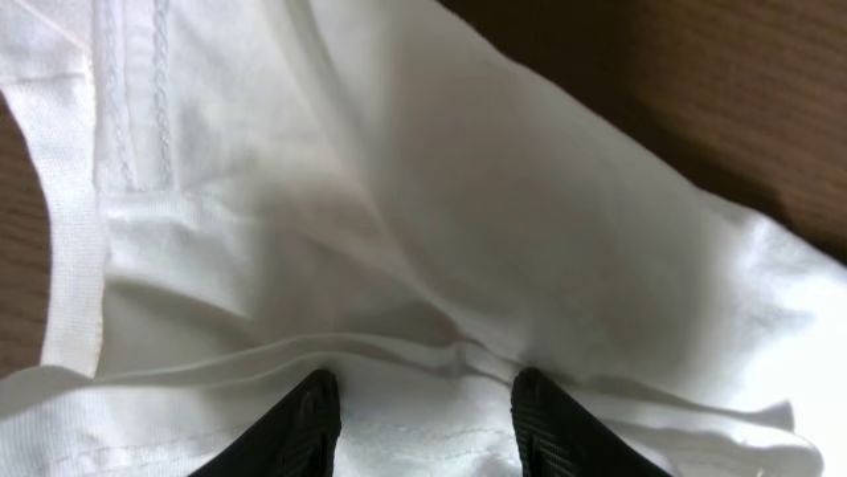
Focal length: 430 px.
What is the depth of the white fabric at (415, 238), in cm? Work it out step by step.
Physical size ≈ 17.9 cm
Opposite edges: (52, 238), (797, 238)
Size in the image = 797 - 52 = 745 px
Distance from the camera = focal length · physical size / size in the image = 430 · 17.9 / 745 = 10.3 cm
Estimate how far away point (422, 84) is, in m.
0.100
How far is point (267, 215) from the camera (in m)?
0.100
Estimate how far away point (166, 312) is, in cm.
10.0
